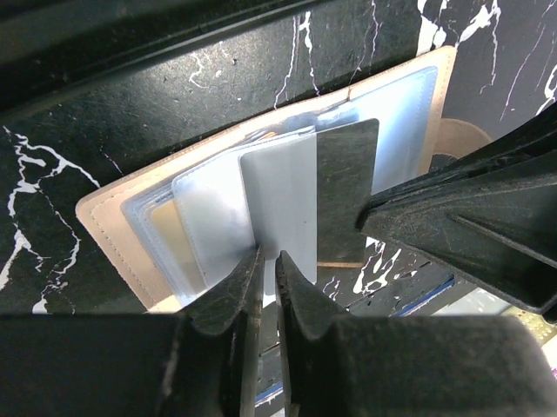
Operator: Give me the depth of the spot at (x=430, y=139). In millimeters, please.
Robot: 173
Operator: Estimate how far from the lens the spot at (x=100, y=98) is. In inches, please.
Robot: 3.6
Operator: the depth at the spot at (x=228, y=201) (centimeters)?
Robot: 12.8
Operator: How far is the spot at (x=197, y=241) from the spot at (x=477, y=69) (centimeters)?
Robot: 16.0
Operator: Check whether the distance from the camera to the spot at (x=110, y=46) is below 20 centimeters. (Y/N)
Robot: Y
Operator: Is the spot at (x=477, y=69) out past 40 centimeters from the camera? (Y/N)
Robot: N
